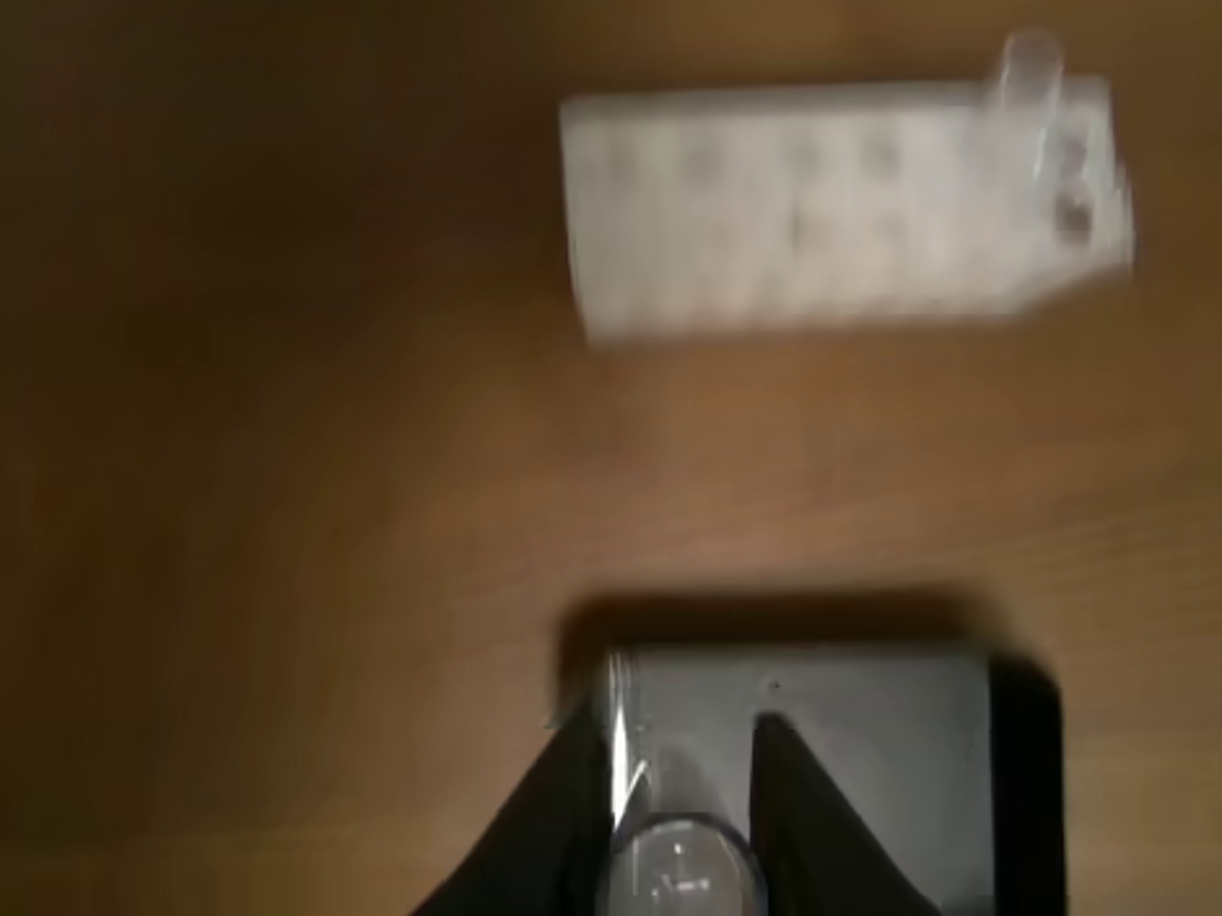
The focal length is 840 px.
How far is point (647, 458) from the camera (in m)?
0.345
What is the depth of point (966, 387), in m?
0.355
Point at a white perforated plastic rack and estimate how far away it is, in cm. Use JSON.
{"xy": [828, 203], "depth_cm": 26.6}
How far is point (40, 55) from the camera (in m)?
0.335
